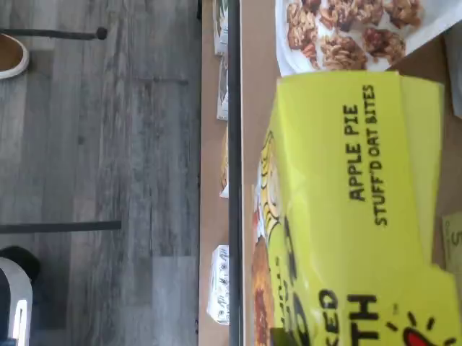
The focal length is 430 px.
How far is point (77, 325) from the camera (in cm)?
91.3
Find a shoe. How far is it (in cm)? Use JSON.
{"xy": [13, 52], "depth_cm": 100.3}
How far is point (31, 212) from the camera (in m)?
0.956
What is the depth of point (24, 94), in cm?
101.8
